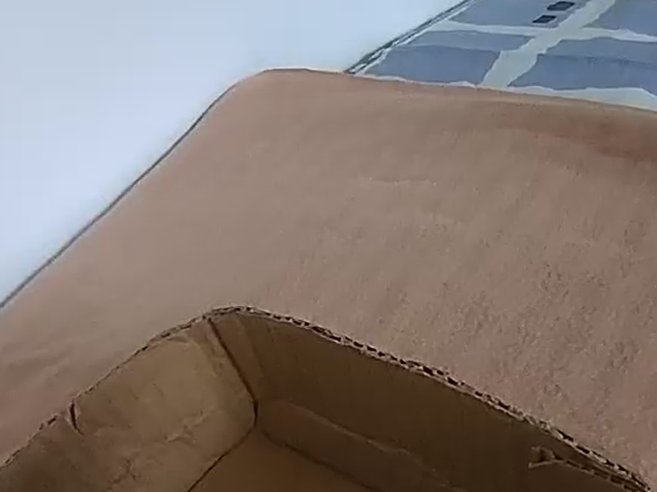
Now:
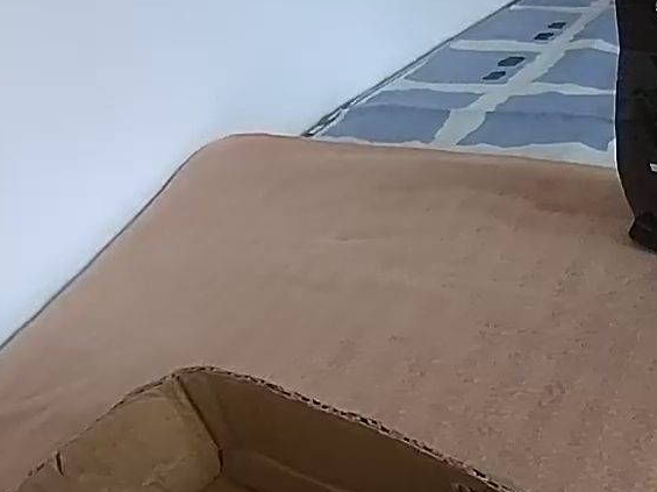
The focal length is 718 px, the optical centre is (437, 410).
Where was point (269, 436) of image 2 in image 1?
[313, 389]
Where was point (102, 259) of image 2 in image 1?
[128, 198]
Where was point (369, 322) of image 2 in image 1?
[419, 267]
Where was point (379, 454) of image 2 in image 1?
[445, 413]
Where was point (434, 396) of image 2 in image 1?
[493, 348]
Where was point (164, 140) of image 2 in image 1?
[196, 74]
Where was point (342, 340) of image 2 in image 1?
[390, 285]
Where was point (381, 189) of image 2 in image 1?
[430, 128]
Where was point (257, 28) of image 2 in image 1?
out of view
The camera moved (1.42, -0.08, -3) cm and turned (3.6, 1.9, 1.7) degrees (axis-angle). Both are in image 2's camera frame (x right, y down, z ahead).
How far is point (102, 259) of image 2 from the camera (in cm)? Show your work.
In image 1: (128, 198)
Lens distortion: too large to triangulate
Estimated depth ~ 46.1 cm
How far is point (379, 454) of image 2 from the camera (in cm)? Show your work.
In image 1: (445, 413)
Lens distortion: small
With the camera's turn undone = (445, 413) rotated by (-3.6, -1.9, -1.7) degrees = (422, 458)
Disparity in x = 422 - 379 = 43 px
Pixels from centre = 422 - 437 = -15 px
Depth = (focal length * move right - pixels from centre * move ahead) / disparity = (718 * 1.42 - (-15) * (-3)) / 43 = (1019.56 - 45) / 43 = 974.56 / 43 = 22.7 cm
